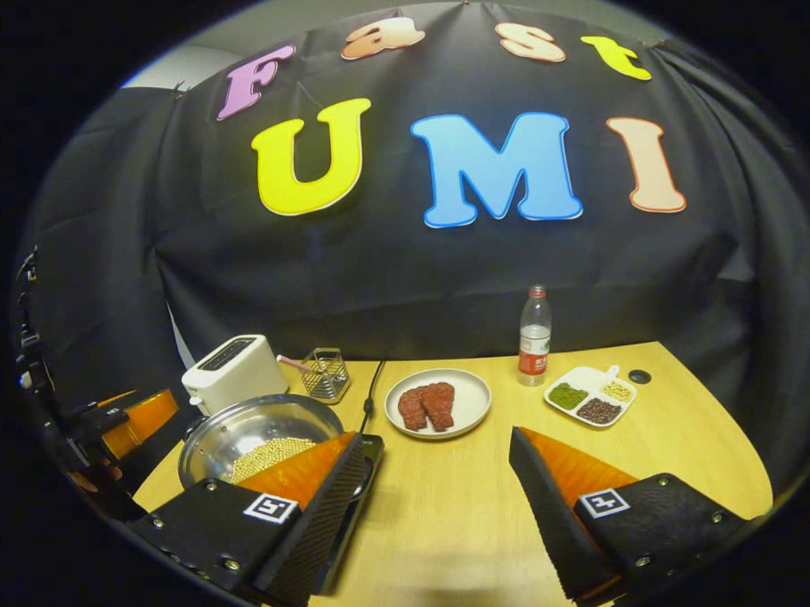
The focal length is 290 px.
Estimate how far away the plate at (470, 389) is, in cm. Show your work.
True span ≈ 20.2 cm
Edge pixels: (384, 404), (490, 404)
Span in pixels = 490 − 384 = 106 px
Depth = focal length × true span / span in pixels = 290 × 20.2 / 106 = 55.3 cm
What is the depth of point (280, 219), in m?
0.582
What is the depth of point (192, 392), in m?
0.369
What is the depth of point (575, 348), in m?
0.647
